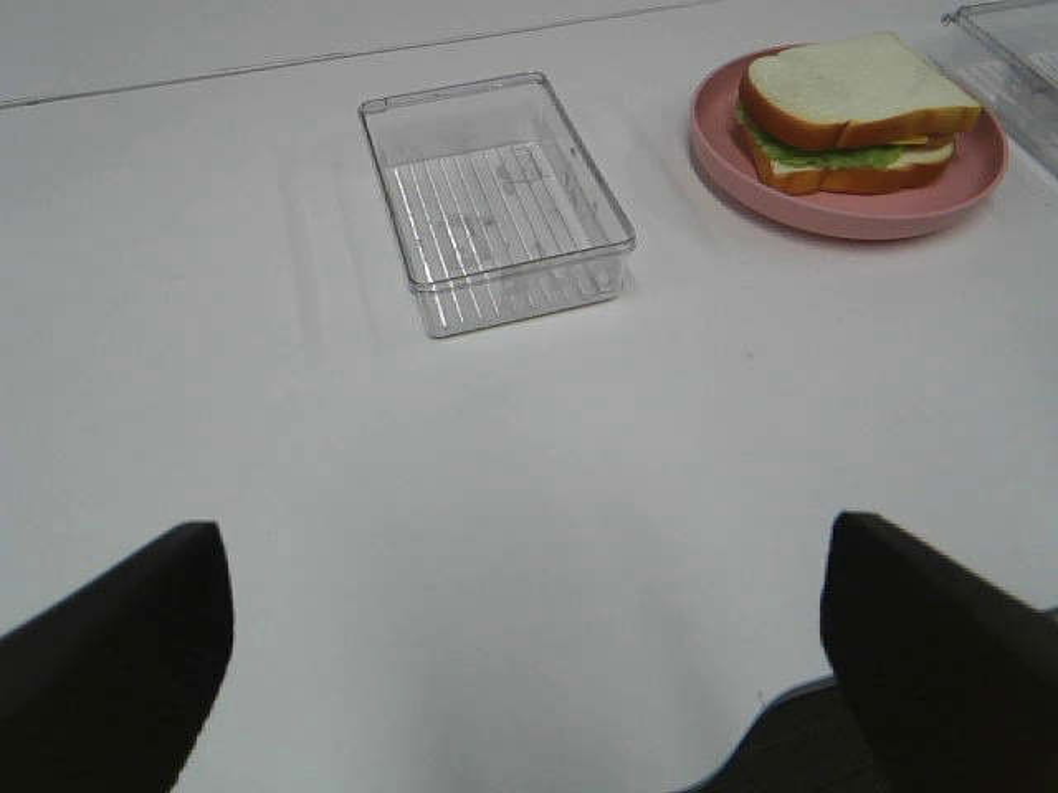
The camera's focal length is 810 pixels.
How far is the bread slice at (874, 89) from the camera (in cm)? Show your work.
Real size: about 13.0 cm
Edge pixels: (746, 108), (946, 79)
Size in pixels = sqrt((946 - 746)^2 + (108 - 79)^2) = 202 px
Distance from the camera = focal length * real size / size in pixels = 810 * 13.0 / 202 = 52.1 cm
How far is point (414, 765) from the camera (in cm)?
32.8
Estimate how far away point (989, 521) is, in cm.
39.7
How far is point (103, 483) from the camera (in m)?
0.419
